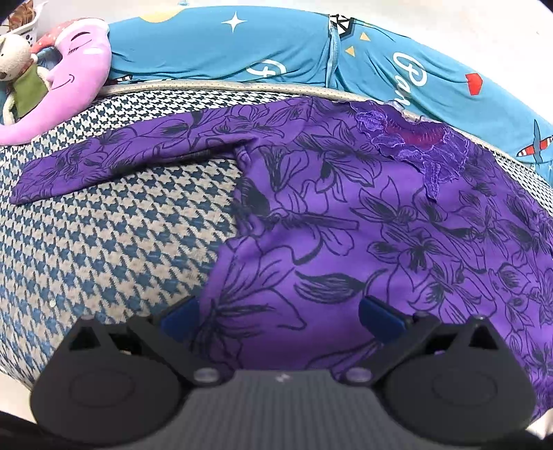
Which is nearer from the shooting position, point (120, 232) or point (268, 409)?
point (268, 409)

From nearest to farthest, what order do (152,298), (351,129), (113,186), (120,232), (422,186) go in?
(152,298) < (120,232) < (113,186) < (422,186) < (351,129)

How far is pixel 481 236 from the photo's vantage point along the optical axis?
0.243 metres

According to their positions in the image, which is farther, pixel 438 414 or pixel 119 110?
pixel 119 110

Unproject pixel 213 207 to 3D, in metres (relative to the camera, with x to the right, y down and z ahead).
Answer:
(-0.066, -0.030, 0.239)

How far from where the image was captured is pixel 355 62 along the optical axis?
1.325 feet

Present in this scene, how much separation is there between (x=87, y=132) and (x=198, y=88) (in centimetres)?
22.5

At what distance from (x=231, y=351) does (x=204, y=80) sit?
0.481m

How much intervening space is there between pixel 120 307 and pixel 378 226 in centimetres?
23.6

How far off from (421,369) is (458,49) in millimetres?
724

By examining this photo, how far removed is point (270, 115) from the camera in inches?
13.37

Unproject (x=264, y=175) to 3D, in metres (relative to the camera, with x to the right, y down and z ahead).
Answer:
(-0.019, -0.063, 0.251)

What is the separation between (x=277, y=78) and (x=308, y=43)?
98 millimetres

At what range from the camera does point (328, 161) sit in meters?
0.283

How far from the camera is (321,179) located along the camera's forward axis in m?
0.266

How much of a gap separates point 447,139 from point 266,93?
0.335 m

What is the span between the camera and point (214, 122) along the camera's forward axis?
319 millimetres

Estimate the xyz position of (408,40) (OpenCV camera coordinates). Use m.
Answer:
(0.263, -0.416, 0.374)

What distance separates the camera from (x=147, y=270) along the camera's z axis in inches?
7.42

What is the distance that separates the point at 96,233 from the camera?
0.201m

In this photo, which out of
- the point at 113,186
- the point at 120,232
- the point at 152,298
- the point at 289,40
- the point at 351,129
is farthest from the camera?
the point at 289,40

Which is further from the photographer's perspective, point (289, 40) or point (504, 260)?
point (289, 40)

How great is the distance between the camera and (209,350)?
0.149 metres
